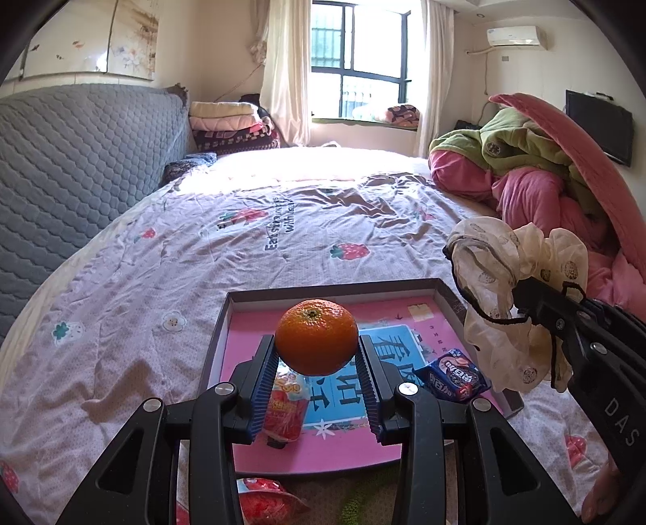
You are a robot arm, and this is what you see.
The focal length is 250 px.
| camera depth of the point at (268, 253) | 43.5 cm. |
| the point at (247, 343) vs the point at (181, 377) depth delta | 4.6 cm. |
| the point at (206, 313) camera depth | 31.0 cm. |
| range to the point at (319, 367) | 10.3 cm. |
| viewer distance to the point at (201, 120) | 134.8 cm. |
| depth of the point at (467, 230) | 9.3 cm. |
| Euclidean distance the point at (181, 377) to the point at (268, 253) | 26.3 cm. |
